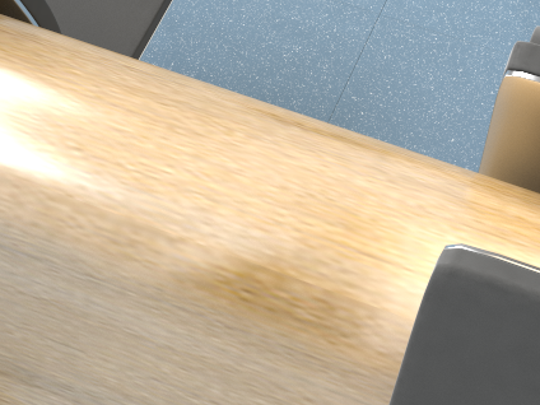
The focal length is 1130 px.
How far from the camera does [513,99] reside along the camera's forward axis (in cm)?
84

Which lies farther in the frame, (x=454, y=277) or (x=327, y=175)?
(x=327, y=175)

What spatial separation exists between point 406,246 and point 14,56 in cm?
35

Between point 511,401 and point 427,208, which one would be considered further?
point 427,208

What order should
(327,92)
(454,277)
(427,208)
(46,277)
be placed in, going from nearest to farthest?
(454,277), (427,208), (46,277), (327,92)

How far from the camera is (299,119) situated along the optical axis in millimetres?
914

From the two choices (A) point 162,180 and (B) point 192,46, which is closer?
(A) point 162,180

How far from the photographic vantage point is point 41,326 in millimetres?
933

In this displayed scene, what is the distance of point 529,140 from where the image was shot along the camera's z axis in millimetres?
918

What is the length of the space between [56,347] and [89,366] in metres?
0.03

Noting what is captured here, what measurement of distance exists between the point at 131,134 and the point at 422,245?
0.24 m

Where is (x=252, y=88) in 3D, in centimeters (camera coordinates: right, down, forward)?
(-3, -20, 193)

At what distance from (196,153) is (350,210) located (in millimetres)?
126

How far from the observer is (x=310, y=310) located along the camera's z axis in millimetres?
834

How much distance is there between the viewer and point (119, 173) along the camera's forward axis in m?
0.86

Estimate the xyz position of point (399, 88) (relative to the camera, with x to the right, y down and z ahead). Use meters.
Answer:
(0.22, -0.20, 1.95)

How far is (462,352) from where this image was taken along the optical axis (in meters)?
0.72

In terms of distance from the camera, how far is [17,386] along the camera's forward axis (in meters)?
0.98

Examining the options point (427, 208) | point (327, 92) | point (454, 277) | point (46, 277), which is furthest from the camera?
point (327, 92)

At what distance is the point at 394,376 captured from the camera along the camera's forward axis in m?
0.83

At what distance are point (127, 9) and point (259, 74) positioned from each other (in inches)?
19.5

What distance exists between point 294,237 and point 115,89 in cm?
19

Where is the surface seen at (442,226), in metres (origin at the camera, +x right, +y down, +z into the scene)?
(0.13, 0.02, 0.83)
